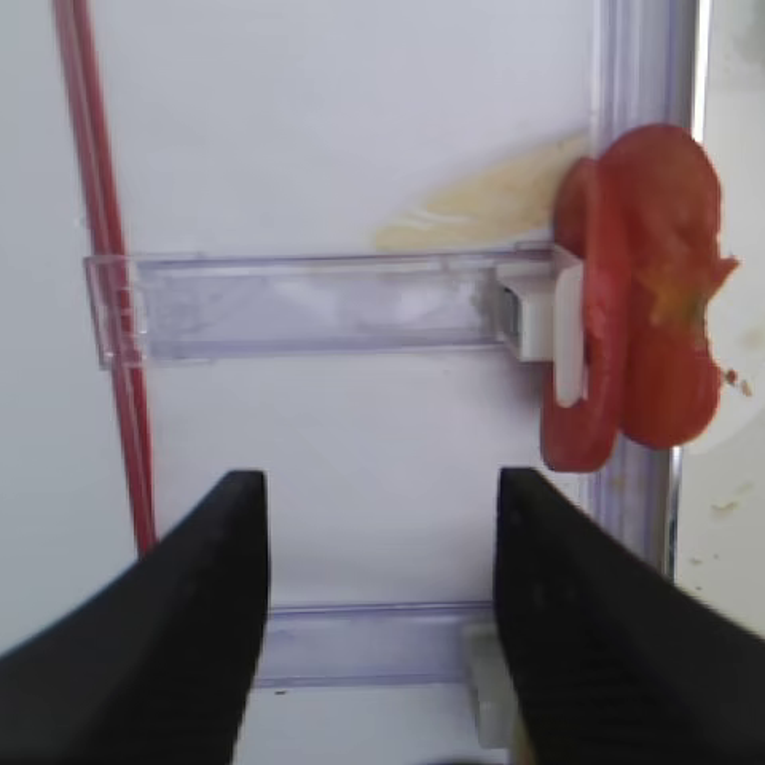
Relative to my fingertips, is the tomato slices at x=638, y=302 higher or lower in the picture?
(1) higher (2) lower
(1) higher
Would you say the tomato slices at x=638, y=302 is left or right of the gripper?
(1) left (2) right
(2) right
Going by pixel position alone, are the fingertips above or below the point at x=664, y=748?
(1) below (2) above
(2) above
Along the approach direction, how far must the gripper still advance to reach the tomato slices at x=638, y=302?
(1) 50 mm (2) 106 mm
(2) 106 mm
